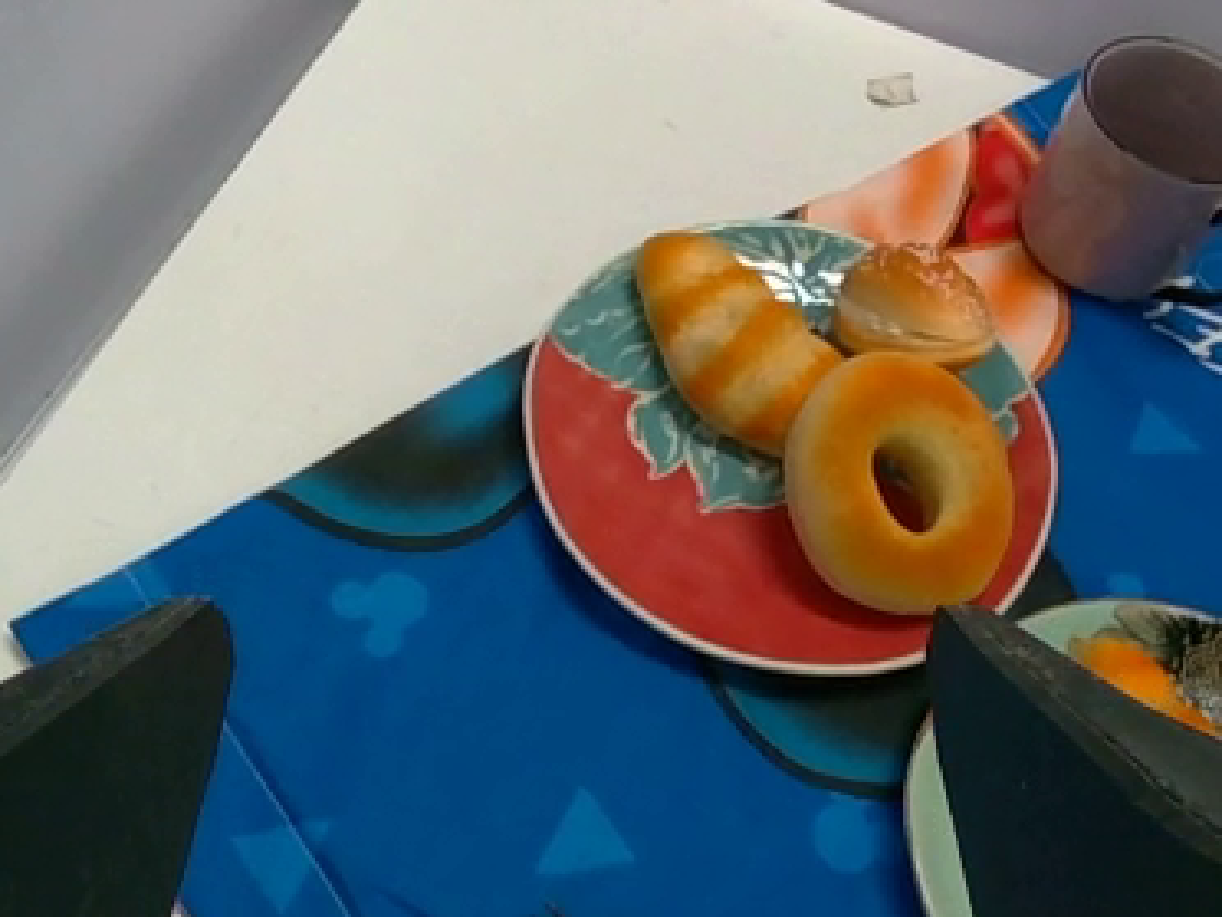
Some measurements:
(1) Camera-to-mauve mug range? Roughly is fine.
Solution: It's about 582 mm away.
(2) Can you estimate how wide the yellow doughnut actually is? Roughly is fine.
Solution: I'd say 82 mm.
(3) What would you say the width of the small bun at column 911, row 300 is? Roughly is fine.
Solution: Just about 60 mm.
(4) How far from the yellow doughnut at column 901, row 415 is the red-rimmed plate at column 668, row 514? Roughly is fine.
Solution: It comes to 98 mm.
